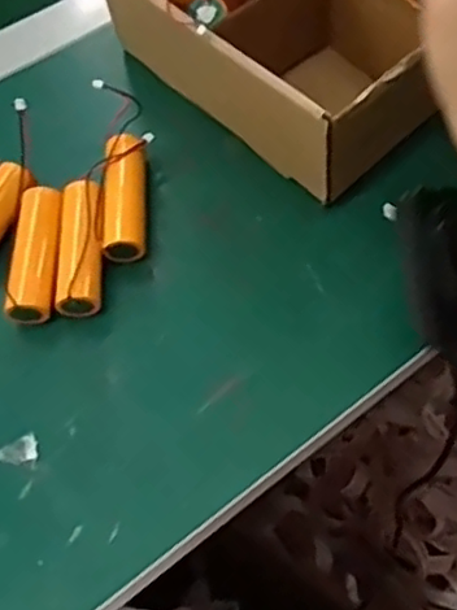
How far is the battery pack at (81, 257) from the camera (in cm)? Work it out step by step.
Endpoints: (78, 179), (78, 319)
True span ≈ 7.3 cm
Span in pixels = 319 - 179 = 140 px
Focal length ≈ 760 px
Distance from the camera = focal length · true span / span in pixels = 760 · 7.3 / 140 = 39.6 cm
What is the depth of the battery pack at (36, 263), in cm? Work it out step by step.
Endpoints: (39, 185), (25, 325)
True span ≈ 7.4 cm
Span in pixels = √((39 - 25)² + (325 - 185)²) = 141 px
Distance from the camera = focal length · true span / span in pixels = 760 · 7.4 / 141 = 39.9 cm
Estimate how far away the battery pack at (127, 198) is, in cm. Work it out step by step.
Endpoints: (125, 132), (124, 263)
True span ≈ 7.2 cm
Span in pixels = √((125 - 124)² + (263 - 132)²) = 131 px
Distance from the camera = focal length · true span / span in pixels = 760 · 7.2 / 131 = 41.8 cm
